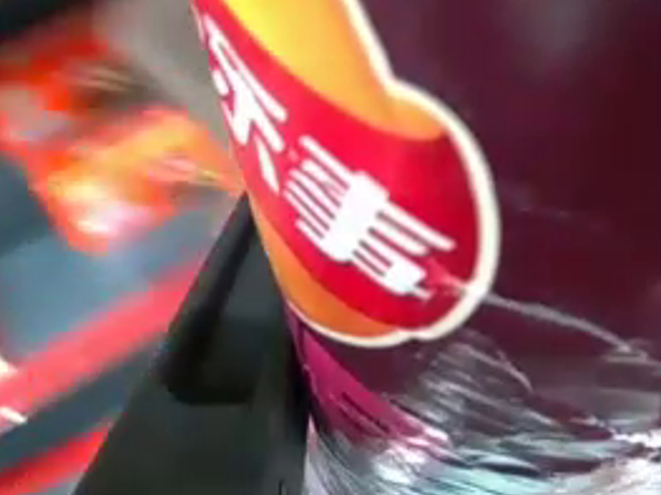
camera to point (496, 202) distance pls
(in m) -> 0.050
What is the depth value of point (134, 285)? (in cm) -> 73.4
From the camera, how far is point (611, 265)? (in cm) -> 5.2
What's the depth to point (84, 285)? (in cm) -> 73.5
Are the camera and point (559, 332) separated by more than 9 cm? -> No.
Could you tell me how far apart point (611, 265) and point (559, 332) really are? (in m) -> 0.009
